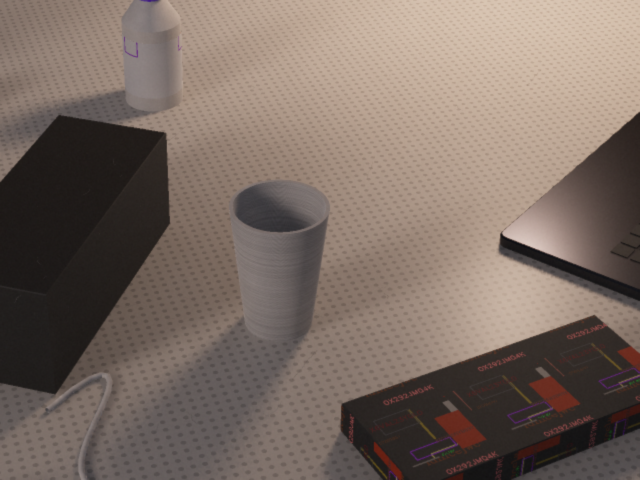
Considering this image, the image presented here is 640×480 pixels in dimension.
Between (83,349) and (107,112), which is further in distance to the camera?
(107,112)

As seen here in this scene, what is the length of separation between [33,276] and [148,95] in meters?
0.439

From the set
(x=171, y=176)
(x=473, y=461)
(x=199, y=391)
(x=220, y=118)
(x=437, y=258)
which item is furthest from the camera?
(x=220, y=118)

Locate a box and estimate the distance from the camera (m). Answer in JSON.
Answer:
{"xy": [74, 240], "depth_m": 1.210}

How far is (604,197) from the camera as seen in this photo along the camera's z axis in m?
1.439

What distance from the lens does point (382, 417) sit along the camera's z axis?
114.7cm

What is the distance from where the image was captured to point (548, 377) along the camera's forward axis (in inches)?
46.87

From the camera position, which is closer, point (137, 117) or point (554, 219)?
point (554, 219)

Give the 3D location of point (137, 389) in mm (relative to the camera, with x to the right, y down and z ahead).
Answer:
(-143, 118, 1212)

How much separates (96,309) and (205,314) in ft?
0.307

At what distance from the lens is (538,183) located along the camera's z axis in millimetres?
1479

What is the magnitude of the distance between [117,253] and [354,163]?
0.310 metres

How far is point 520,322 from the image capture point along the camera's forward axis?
1.295 meters

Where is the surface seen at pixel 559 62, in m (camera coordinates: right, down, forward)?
(0.262, -0.195, 1.689)

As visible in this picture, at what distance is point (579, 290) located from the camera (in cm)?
133.5

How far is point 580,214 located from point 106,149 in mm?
435

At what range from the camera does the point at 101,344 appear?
4.127ft

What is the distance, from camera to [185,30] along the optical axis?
1.734m
